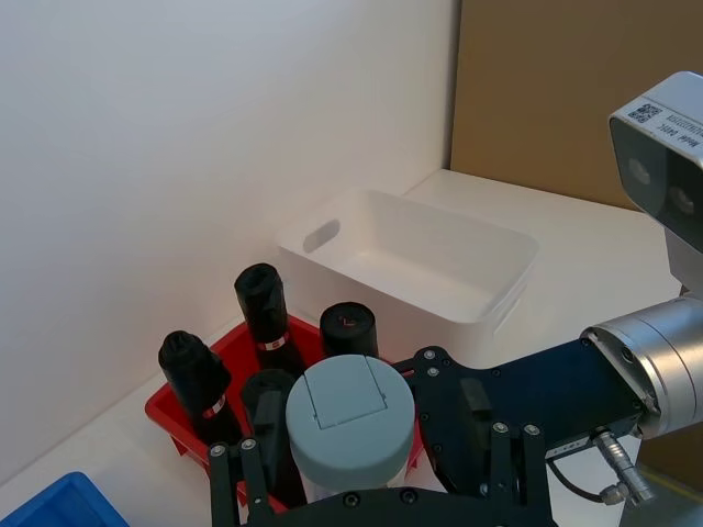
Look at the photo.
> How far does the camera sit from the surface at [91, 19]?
37.3 cm
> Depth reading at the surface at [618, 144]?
15.4 cm
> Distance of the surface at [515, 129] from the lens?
87.7 cm
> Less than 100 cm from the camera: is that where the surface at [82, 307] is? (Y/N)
Y
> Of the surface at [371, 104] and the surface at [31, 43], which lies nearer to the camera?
the surface at [31, 43]
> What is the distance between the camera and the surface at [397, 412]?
16.3 cm
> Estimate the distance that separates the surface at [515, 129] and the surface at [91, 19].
75.3 cm
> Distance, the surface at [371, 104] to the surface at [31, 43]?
49.1 cm
